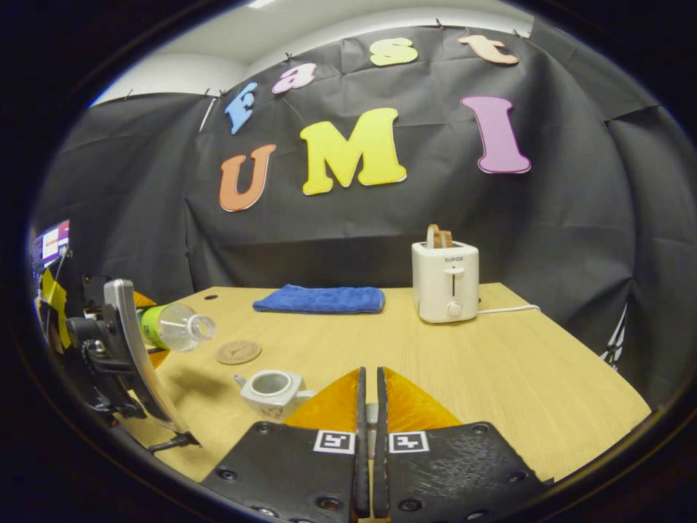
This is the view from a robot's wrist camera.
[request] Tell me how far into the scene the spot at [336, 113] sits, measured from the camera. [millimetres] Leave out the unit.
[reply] 674
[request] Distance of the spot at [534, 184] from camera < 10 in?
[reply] no
